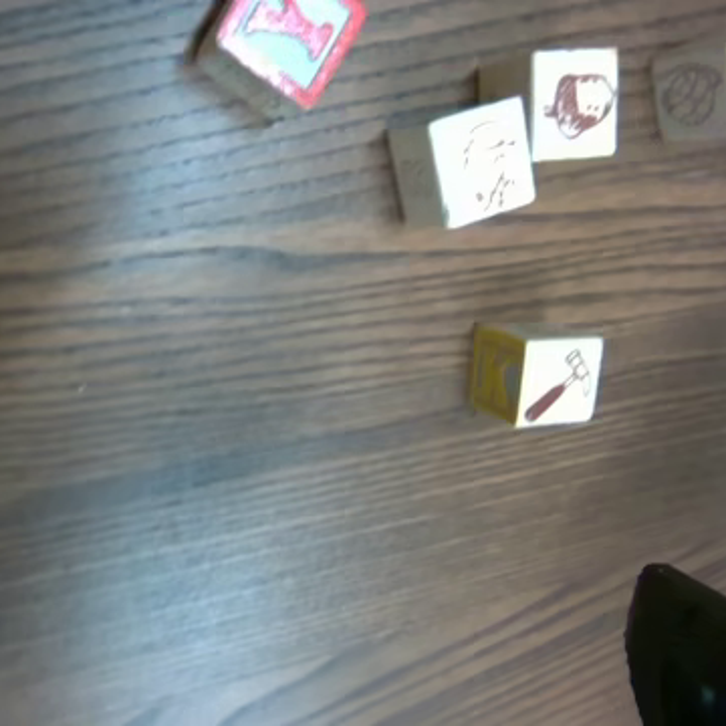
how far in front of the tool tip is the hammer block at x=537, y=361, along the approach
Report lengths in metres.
0.117
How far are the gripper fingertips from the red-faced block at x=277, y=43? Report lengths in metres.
0.131
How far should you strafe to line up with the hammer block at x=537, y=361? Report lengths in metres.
right by 0.082
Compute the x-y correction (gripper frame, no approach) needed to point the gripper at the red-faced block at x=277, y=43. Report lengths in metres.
left by 0.001, then up by 0.072
